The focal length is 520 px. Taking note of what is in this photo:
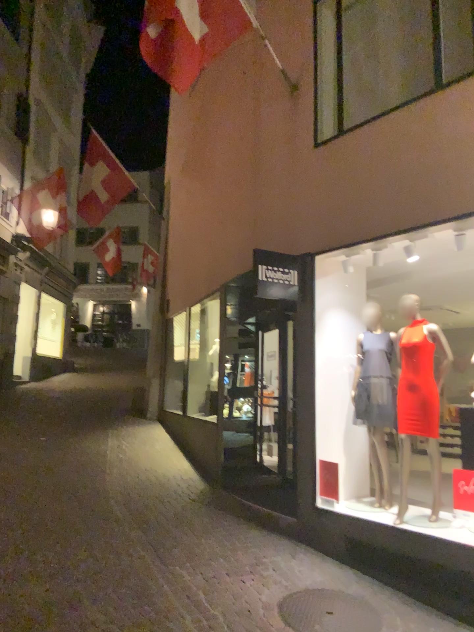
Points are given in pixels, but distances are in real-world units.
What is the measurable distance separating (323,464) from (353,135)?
3.06m

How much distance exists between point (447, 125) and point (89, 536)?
4462 millimetres

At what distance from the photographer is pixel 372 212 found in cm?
463

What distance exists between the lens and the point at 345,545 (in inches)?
174

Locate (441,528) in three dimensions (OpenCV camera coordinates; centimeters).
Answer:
(155, 165, 394)

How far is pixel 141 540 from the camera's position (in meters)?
4.49

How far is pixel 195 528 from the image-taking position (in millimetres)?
4867

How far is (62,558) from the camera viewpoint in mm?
3988

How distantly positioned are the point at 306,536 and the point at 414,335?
2.08 meters

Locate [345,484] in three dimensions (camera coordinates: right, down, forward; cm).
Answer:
(102, 163, 490)

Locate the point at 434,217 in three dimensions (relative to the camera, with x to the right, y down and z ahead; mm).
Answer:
(1574, -729, 4160)

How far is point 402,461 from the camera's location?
4.38 meters

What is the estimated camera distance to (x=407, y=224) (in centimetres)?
436

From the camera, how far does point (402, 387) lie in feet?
14.5

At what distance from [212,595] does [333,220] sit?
10.9ft

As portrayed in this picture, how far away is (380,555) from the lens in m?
4.19
